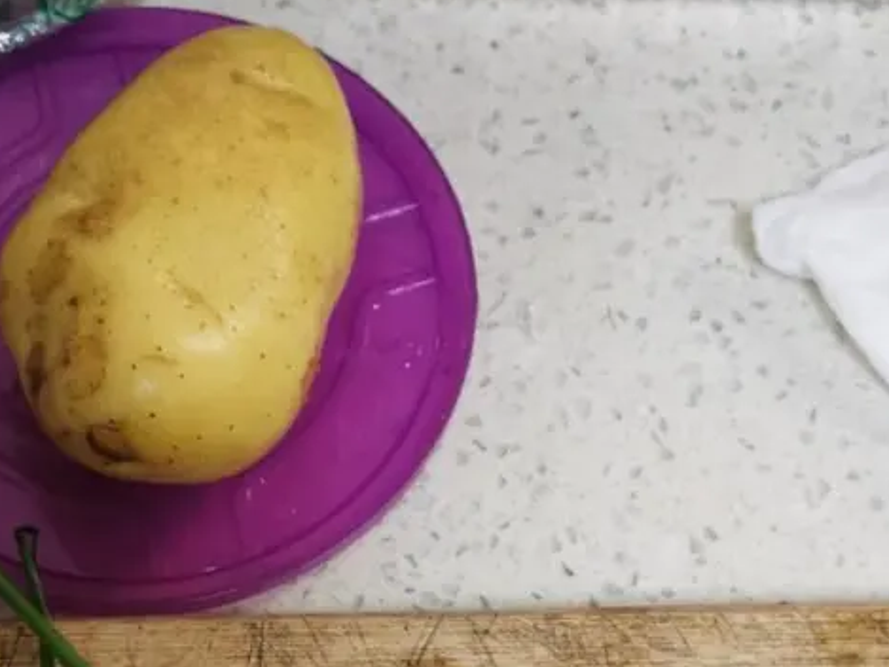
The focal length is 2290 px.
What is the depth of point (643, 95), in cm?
60.6
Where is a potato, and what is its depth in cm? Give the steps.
Location: (186, 262)
Endpoints: (99, 470), (285, 35)
Size in pixels = √((285 − 99)² + (470 − 35)²) = 473 px
True size ≈ 10.2 cm
Depth = focal length × true size / size in pixels = 2290 × 10.2 / 473 = 49.4 cm
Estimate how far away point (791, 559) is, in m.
0.563
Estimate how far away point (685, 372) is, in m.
0.579
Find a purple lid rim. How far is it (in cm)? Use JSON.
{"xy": [74, 588], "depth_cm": 53.1}
